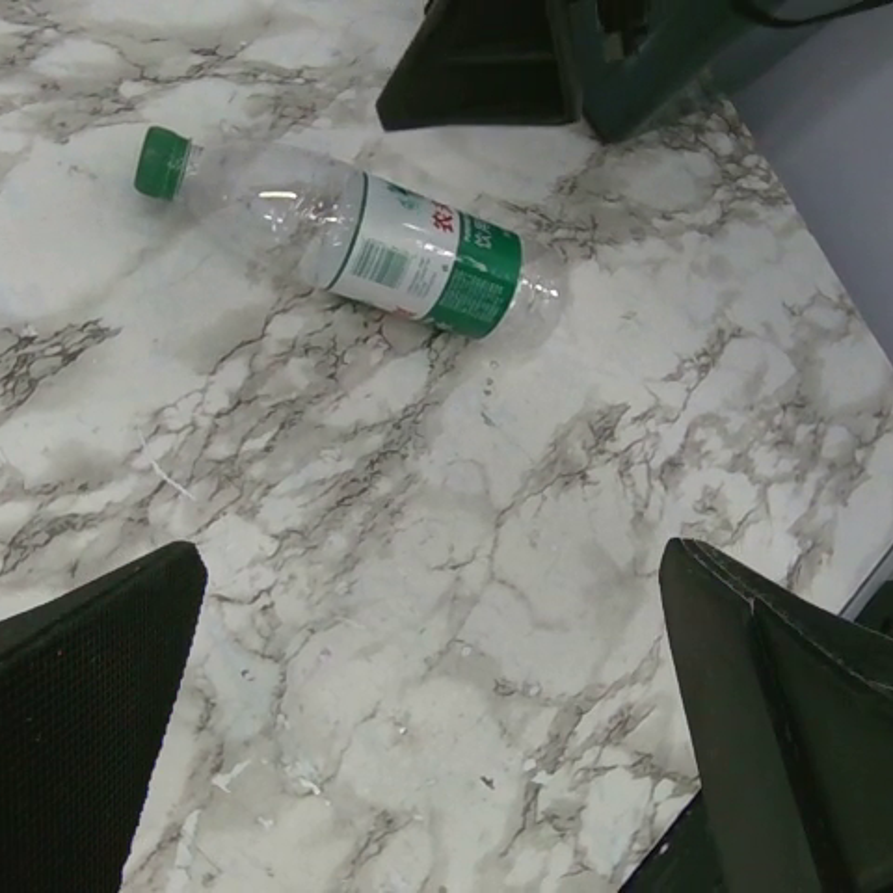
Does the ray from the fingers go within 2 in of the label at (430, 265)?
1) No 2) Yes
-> 1
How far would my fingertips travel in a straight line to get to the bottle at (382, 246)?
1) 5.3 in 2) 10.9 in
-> 2
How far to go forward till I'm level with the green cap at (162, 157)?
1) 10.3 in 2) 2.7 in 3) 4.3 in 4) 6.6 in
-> 1
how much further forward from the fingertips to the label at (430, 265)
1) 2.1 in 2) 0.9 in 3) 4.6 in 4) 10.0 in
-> 4
